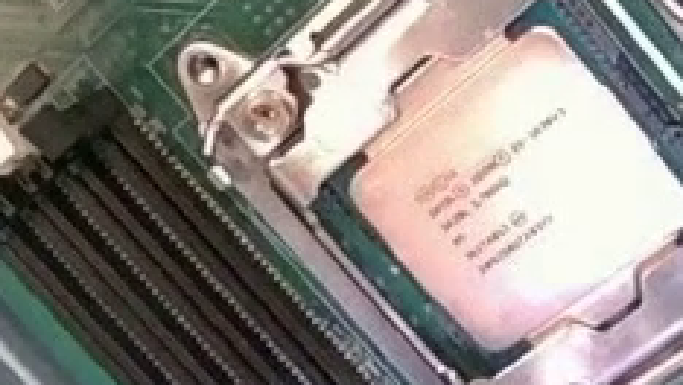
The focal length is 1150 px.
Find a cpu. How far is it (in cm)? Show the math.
Pixel: (523, 191)
Edges: (419, 76), (603, 291)
Size in the image = sqrt((603 - 419)**2 + (291 - 76)**2) = 283 px
Real size ~ 4.5 cm
Depth = focal length * real size / size in the image = 1150 * 4.5 / 283 = 18.3 cm
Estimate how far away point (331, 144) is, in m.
0.18
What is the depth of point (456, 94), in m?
0.17
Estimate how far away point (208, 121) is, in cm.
19.1
